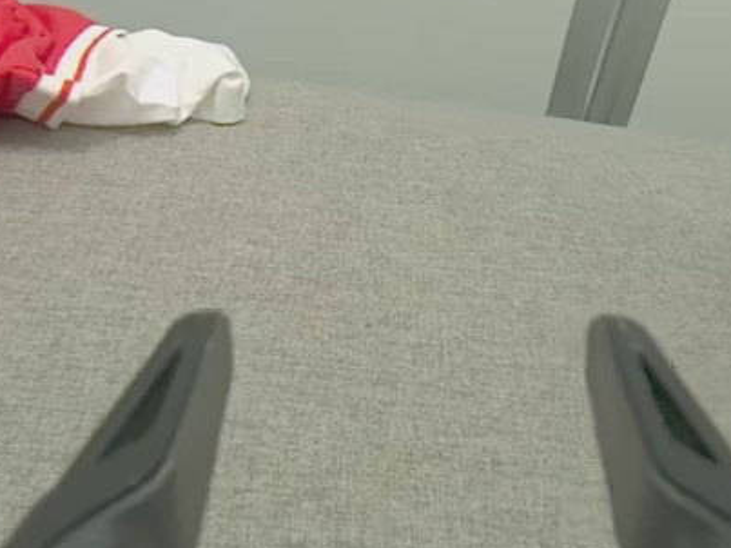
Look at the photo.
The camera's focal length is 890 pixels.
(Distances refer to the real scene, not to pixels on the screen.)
1. If I drew a straight line from the spot at pixel 450,204 to the spot at pixel 543,19, how long would it be? Say it as you would aloud.
forty-four centimetres
2. Which is farther out, the spot at pixel 249,432 or the spot at pixel 673,274?
the spot at pixel 673,274
3. I need to know if the spot at pixel 450,204 is closer than 18 centimetres to the camera.
no
4. Which of these two is further from the camera: the spot at pixel 124,135, the spot at pixel 650,505?
the spot at pixel 124,135
